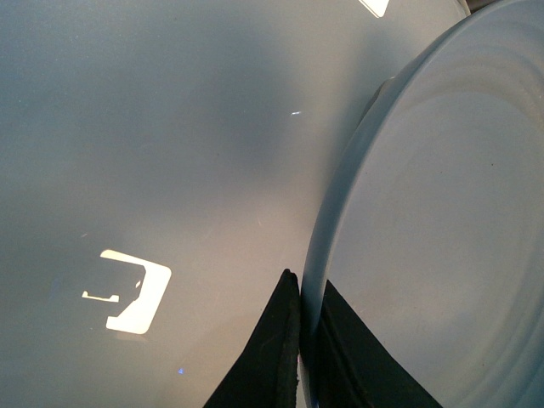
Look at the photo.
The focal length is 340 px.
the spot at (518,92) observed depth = 147 millimeters
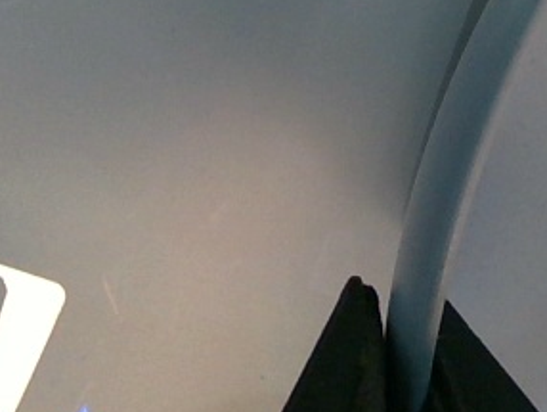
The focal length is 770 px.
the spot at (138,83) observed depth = 341 millimeters
